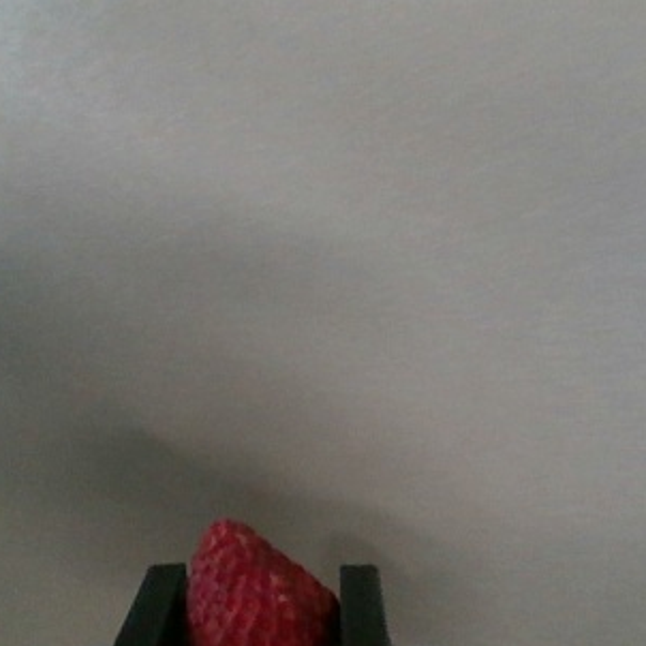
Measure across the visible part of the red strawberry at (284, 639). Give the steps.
Physical size ≈ 2.4 cm
Edge pixels: (189, 639), (336, 639)
Apparent size = 336 − 189 = 147 px
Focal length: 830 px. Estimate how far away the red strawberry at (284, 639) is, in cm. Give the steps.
Depth = focal length × physical size ÷ apparent size = 830 × 2.4 ÷ 147 = 13.6 cm
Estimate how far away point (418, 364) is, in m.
0.19
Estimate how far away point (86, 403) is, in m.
0.20
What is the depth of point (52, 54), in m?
0.20
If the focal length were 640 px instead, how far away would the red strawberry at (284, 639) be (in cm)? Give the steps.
Depth = focal length × physical size ÷ apparent size = 640 × 2.4 ÷ 147 = 10.4 cm
